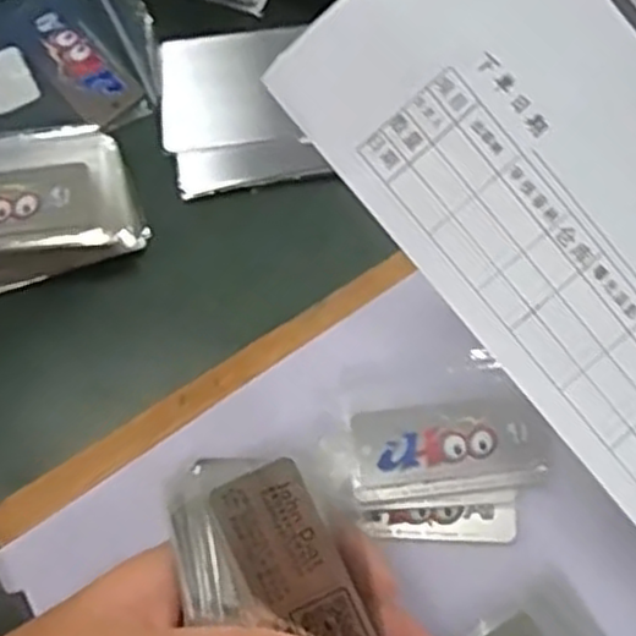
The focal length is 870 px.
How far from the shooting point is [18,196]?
0.336 m

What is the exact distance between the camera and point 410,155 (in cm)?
21.5

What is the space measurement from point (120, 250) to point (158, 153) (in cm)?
4.5

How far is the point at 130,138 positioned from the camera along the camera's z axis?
37.1 cm

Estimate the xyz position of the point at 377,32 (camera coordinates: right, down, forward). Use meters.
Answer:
(0.015, -0.069, 0.213)

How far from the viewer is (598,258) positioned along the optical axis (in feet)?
0.693

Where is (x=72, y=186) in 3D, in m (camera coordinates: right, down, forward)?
(-0.091, -0.049, 0.336)

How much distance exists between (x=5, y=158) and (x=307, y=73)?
0.169 meters

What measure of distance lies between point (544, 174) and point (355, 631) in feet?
0.450

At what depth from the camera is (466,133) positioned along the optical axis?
0.700 ft

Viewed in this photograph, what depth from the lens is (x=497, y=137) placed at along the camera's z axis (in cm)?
21.3

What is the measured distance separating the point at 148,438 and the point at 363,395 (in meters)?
0.079

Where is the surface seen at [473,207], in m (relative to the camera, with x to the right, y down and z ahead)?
(0.039, -0.027, 0.214)

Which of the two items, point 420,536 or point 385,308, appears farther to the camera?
point 385,308

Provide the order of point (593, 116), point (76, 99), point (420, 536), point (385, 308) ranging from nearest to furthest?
point (593, 116) < point (420, 536) < point (385, 308) < point (76, 99)

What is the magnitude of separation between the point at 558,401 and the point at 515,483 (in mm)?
91

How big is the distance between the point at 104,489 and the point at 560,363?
174 millimetres

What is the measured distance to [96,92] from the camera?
0.384m

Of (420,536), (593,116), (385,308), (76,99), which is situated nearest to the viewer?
(593,116)

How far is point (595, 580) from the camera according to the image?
0.938 ft

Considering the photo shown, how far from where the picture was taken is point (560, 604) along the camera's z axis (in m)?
0.285

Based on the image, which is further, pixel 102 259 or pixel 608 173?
pixel 102 259
